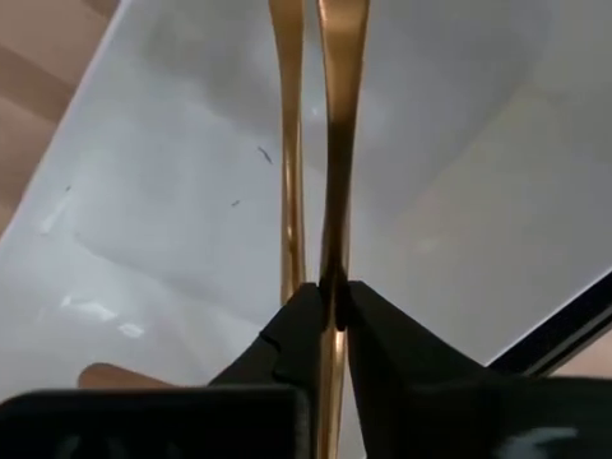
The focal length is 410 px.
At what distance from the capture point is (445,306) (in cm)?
23.2

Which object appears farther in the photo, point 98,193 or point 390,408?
point 98,193

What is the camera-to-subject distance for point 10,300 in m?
0.189

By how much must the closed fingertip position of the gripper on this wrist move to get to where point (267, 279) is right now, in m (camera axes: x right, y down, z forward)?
(-0.027, 0.006, 0.094)

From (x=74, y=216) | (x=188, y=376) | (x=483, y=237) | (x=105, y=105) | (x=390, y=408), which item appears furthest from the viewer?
(x=188, y=376)

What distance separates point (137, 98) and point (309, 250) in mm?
98

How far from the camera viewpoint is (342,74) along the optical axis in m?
0.091

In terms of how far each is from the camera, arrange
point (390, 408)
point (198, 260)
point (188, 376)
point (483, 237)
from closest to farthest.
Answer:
point (390, 408), point (198, 260), point (483, 237), point (188, 376)

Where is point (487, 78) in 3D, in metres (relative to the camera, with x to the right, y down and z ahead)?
(0.072, -0.060, 0.166)

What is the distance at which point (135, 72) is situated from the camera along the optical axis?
145 millimetres

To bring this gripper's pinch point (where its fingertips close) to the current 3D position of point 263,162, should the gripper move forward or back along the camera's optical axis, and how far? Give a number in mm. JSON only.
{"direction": "forward", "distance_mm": 61}

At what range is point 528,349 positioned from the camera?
10.02 inches

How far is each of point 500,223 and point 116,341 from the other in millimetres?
206

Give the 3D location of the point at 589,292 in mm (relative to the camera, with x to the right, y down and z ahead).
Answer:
(159, 36, 235)

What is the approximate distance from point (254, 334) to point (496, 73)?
0.556ft

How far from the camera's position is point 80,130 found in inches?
6.01

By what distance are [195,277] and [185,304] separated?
0.019 m

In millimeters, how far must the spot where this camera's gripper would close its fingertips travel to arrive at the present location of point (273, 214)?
82

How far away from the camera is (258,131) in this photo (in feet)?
0.537

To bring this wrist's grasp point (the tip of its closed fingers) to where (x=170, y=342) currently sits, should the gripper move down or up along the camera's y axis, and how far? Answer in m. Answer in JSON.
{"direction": "down", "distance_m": 0.042}

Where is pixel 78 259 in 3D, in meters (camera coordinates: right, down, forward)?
(-0.103, 0.014, 0.182)

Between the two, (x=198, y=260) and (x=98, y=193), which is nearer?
(x=98, y=193)

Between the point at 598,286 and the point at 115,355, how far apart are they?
0.881ft

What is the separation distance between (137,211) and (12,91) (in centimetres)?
6.1

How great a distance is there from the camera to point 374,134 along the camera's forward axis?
0.171 m

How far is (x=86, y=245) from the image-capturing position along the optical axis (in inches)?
7.02

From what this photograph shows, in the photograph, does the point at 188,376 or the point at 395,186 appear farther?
the point at 188,376
